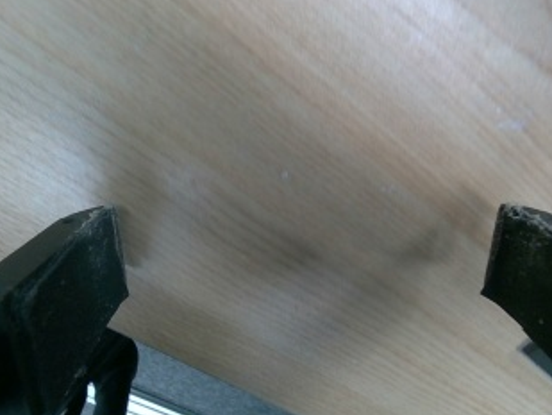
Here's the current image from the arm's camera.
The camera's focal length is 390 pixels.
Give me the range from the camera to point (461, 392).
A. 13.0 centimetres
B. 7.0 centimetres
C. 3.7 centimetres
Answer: A. 13.0 centimetres
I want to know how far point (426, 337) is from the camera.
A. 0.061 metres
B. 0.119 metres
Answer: B. 0.119 metres
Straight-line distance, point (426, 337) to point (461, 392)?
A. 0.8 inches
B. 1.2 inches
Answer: B. 1.2 inches
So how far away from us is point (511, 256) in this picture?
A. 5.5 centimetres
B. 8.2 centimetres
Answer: B. 8.2 centimetres
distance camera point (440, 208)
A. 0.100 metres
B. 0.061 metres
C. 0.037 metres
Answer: A. 0.100 metres
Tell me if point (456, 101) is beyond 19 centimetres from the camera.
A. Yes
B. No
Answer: B. No
